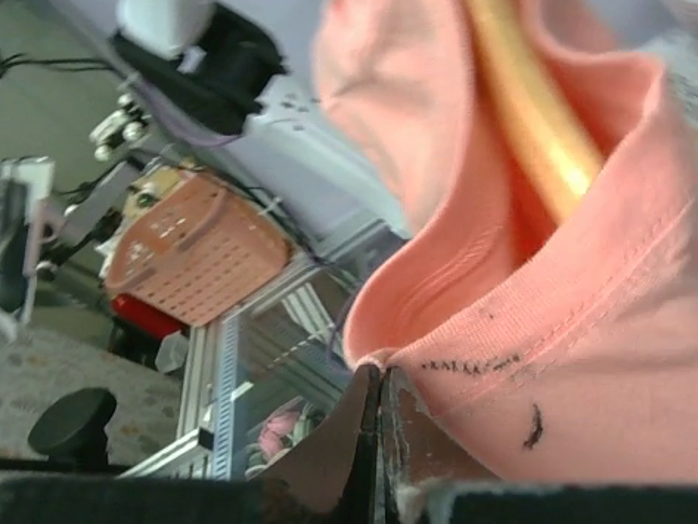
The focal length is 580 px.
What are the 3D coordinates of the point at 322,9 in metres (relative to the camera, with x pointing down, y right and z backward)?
(-0.322, -0.033, -0.758)

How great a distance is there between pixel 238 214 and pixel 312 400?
31.0 centimetres

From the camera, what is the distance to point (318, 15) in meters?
0.764

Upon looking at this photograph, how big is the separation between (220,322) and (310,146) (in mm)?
564

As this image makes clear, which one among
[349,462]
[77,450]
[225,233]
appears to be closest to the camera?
[349,462]

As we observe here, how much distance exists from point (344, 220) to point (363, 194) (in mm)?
393

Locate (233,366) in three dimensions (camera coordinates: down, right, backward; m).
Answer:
(0.167, -0.182, -0.923)

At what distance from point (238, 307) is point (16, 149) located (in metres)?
1.611

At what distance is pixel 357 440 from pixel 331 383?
73.0 centimetres

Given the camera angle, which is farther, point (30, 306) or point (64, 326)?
point (64, 326)

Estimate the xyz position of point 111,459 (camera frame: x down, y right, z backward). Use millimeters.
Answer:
(745, -892, -2179)

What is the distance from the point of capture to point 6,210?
2.256 ft

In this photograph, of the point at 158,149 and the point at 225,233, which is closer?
the point at 158,149

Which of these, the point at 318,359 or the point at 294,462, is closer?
the point at 294,462

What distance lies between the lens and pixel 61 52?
30.01 inches

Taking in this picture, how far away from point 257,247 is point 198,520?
0.932 meters

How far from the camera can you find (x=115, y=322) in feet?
9.178

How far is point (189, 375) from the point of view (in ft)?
3.252

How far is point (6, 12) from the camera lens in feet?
2.395

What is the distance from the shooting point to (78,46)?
754 millimetres

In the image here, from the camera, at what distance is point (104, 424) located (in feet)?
5.392

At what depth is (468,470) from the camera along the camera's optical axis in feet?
0.257

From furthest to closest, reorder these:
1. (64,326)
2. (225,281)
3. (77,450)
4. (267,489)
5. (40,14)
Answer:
1. (64,326)
2. (77,450)
3. (225,281)
4. (40,14)
5. (267,489)
